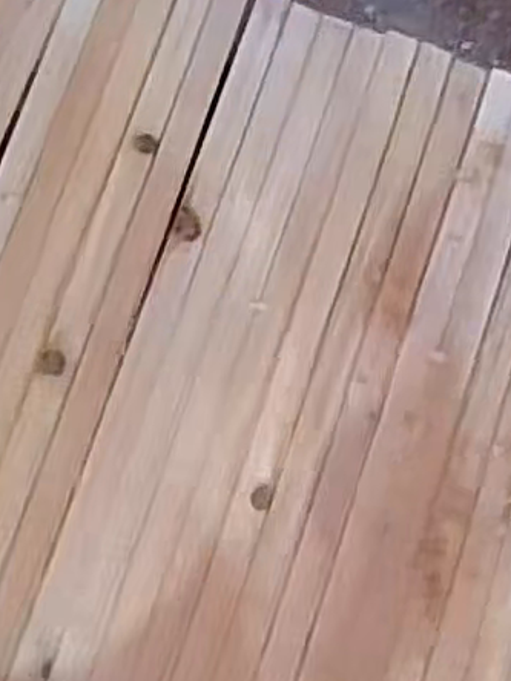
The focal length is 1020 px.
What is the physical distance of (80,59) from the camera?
21.10 inches

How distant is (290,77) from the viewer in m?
0.55

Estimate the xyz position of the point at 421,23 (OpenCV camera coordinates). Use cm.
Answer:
(21.2, -40.6, 129.8)

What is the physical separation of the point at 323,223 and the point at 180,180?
7.8cm

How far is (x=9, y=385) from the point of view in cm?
50.3

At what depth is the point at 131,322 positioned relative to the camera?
0.52m

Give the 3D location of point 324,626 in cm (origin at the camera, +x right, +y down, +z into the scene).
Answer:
(3.2, 13.5, 50.8)

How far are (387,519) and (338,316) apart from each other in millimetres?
102

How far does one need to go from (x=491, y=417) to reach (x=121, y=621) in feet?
0.69

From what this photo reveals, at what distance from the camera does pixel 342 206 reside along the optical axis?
54.3 centimetres

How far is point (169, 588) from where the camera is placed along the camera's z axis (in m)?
0.50

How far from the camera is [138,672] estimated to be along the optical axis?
1.624 ft

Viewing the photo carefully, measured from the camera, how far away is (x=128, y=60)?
0.54m

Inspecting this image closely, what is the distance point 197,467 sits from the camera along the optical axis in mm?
513

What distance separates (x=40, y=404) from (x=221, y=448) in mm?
93

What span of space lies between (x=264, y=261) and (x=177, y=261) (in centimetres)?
4.5

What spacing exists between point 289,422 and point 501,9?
0.98 m

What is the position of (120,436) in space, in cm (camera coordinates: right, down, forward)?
(-6.7, 4.7, 51.1)
